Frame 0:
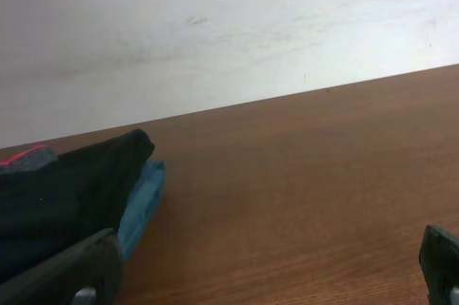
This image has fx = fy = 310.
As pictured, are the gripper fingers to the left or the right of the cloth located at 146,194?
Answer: right
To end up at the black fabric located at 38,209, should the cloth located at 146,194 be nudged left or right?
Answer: left
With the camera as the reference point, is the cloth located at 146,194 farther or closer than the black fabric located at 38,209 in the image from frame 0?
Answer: farther
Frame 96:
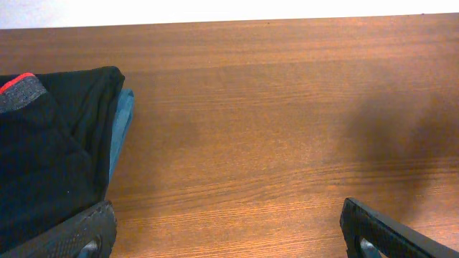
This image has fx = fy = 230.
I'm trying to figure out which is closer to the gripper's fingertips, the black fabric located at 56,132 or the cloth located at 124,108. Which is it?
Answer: black fabric
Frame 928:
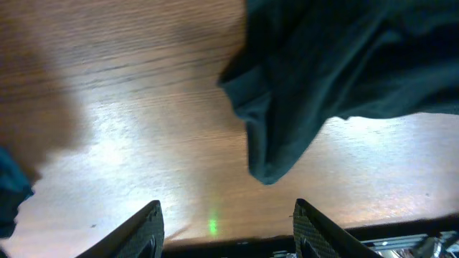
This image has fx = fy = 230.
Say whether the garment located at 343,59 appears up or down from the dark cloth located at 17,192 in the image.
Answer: up
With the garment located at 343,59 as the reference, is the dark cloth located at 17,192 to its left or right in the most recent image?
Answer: left
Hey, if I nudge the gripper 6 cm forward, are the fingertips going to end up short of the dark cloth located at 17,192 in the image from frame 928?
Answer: yes
